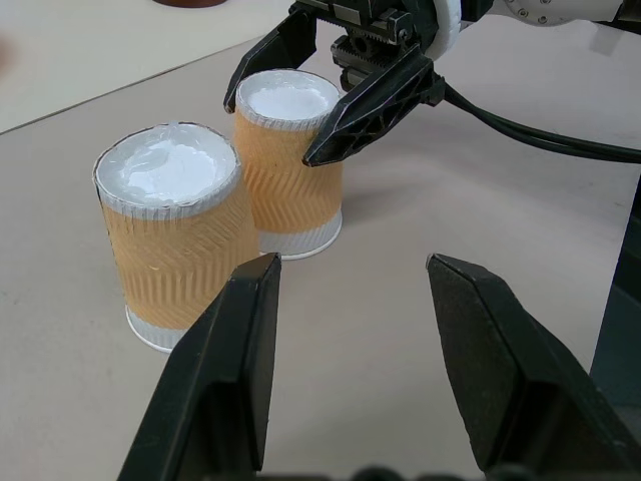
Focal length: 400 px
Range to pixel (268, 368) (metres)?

It's 0.080 metres away.

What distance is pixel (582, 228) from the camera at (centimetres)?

I'd estimate 27.1 centimetres.

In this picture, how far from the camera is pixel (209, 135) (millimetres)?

Roughly 161 millimetres from the viewpoint.

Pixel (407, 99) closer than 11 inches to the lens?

yes

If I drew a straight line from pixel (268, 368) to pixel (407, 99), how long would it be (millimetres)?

Estimated: 146 millimetres.

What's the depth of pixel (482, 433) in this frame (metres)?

It's roughly 0.073 metres from the lens.

